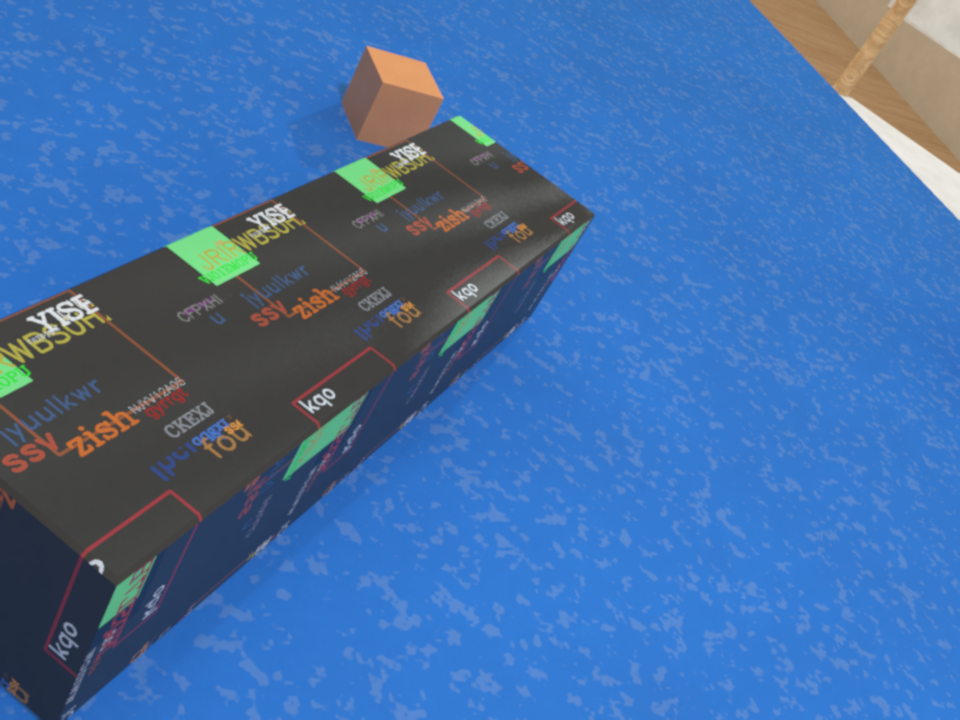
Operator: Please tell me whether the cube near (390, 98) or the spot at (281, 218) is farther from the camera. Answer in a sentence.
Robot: Of the cube near (390, 98) and the spot at (281, 218), the one farther from the camera is the cube near (390, 98).
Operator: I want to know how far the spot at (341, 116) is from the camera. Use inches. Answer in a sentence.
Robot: From the lens, the spot at (341, 116) is about 15.1 inches away.
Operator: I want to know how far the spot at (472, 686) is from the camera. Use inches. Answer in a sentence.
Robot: The depth of the spot at (472, 686) is 9.1 inches.
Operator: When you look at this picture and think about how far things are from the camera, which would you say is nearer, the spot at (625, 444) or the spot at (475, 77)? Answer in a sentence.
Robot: Weighing the spot at (625, 444) against the spot at (475, 77) for camera distance, the nearer is the spot at (625, 444).
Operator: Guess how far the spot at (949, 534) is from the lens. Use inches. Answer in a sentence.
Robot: In camera coordinates, the spot at (949, 534) has a depth of 14.3 inches.
